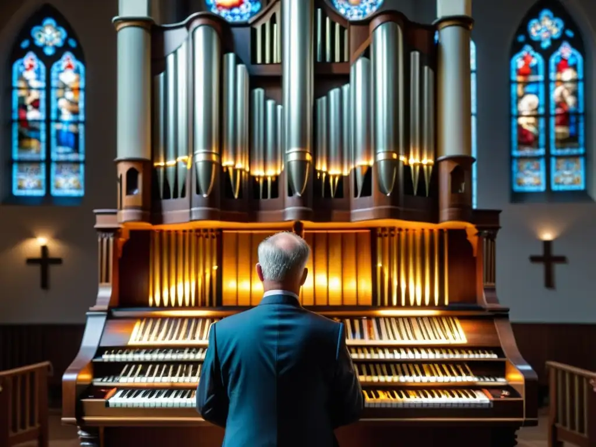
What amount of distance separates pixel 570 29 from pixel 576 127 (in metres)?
1.62

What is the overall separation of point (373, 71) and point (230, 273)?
7.04 feet

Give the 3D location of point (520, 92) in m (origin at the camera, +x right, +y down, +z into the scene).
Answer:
(3.68, -2.18, 9.20)

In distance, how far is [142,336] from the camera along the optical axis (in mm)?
4645

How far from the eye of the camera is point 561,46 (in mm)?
9195

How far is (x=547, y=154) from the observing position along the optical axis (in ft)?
30.1

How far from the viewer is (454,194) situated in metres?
4.53

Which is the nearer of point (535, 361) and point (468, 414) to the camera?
point (468, 414)

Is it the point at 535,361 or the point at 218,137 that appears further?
the point at 535,361

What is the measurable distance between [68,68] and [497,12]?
7049 millimetres

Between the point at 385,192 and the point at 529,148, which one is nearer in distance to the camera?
the point at 385,192

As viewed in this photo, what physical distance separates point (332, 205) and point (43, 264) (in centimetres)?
574

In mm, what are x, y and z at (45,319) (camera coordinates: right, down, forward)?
(-3841, 1467, 8453)

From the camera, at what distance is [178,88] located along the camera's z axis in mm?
4715

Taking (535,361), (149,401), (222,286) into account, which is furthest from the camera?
(535,361)

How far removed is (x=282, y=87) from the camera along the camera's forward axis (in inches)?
184

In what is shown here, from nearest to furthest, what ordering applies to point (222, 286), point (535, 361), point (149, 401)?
point (149, 401)
point (222, 286)
point (535, 361)

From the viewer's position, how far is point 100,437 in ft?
15.3

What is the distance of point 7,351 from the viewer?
838cm

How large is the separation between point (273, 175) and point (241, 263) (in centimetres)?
90

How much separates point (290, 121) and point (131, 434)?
2.98 meters

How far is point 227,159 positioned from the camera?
15.1 ft

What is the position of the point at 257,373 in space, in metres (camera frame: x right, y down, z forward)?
(-0.16, 0.61, 2.25)
